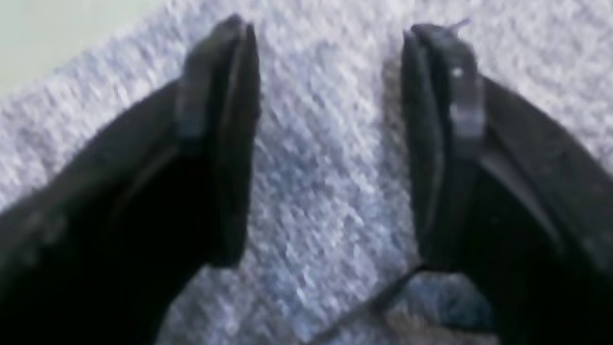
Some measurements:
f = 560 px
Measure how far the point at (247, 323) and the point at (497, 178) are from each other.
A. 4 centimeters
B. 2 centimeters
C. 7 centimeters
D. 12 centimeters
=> C
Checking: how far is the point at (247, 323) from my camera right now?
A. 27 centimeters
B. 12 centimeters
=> B
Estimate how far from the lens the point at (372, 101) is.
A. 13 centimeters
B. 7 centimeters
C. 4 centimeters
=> A
